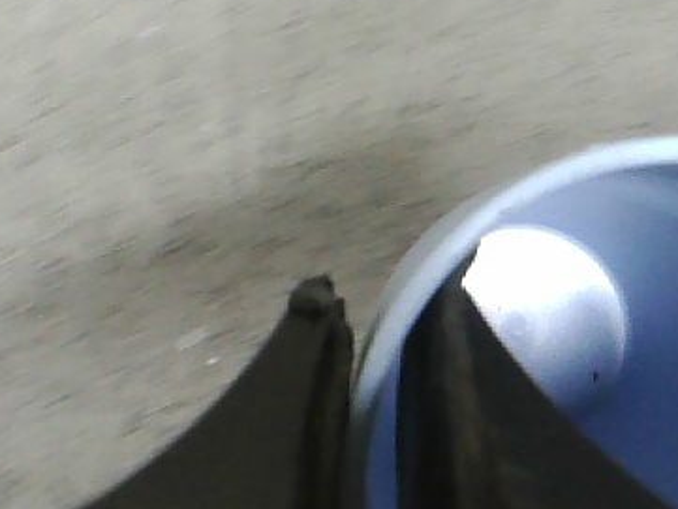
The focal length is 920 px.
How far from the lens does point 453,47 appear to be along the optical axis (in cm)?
28.3

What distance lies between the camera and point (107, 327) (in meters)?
0.268

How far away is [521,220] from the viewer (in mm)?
181

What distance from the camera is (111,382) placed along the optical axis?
0.873ft

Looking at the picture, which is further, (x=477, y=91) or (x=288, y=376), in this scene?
(x=477, y=91)

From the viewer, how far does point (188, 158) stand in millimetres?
275

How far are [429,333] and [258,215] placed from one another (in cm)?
17.4

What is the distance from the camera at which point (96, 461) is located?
0.263 m

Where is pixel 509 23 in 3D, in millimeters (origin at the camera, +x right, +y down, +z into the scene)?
(54, -73, 284)

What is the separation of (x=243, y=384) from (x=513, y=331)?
0.103 meters

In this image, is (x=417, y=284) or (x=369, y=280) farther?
(x=369, y=280)

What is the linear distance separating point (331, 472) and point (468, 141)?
0.649 ft

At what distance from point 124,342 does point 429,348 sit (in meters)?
0.180

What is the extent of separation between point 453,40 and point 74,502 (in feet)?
0.560

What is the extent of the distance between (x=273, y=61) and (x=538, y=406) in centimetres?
21.0

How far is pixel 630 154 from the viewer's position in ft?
0.378

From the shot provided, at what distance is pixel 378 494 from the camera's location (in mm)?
108

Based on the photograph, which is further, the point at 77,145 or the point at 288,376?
the point at 77,145

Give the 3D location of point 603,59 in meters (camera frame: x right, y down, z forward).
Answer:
(0.084, -0.062, 0.284)

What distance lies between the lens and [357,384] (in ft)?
0.354

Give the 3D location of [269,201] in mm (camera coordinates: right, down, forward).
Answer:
(-21, -16, 274)
